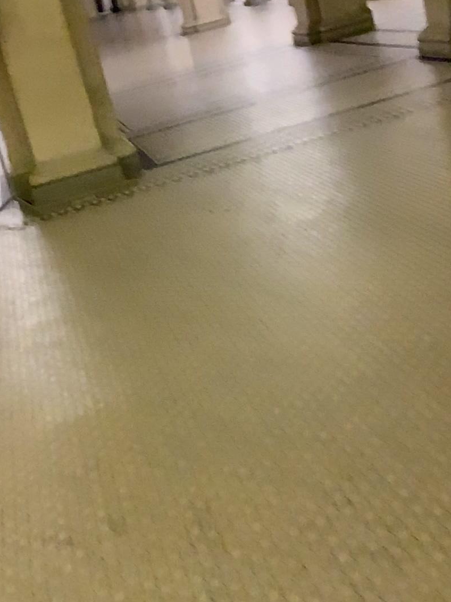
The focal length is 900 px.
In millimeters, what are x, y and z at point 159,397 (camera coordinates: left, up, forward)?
(240, -347, 3329)

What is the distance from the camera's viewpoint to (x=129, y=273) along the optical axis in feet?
15.4

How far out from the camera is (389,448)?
267 cm

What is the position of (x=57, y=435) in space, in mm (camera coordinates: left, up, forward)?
(592, -471, 3230)

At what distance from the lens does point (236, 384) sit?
3.28m

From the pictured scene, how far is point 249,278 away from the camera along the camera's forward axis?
426cm

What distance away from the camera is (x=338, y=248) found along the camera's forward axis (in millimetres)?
4350

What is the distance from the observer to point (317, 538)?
2.37 metres

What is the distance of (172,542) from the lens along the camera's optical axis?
2.49 m

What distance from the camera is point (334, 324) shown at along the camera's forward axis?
11.7ft

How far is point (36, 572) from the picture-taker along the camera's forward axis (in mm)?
2510
